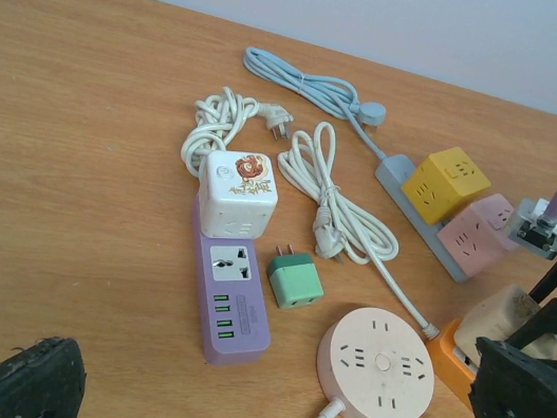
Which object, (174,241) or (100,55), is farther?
(100,55)

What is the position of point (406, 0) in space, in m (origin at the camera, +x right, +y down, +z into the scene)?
(0.195, -0.317, 0.633)

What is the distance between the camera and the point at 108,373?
1.007 ft

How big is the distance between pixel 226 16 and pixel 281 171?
1.029ft

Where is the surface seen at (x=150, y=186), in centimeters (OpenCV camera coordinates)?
(-12.9, -2.2, 41.6)

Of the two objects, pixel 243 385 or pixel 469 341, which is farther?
pixel 469 341

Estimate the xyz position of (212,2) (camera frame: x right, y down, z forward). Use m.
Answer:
(-0.099, -0.311, 0.625)

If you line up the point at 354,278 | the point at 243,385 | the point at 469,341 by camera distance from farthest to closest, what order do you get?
the point at 354,278, the point at 469,341, the point at 243,385

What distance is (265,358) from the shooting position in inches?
13.90

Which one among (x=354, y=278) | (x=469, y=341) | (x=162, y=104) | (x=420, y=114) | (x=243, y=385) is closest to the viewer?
(x=243, y=385)

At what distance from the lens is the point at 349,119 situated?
0.568m

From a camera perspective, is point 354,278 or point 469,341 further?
point 354,278

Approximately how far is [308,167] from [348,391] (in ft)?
0.799

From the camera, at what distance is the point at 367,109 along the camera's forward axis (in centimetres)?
56.3

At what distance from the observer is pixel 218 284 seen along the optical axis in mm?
345

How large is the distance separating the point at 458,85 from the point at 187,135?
0.543 m

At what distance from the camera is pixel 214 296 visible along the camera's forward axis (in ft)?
1.110

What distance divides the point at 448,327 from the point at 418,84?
464 mm

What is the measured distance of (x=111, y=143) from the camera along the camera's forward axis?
432 millimetres

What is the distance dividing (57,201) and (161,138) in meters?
0.132

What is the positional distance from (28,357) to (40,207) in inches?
13.02

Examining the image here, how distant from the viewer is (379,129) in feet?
1.975

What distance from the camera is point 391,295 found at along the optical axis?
43.5 centimetres
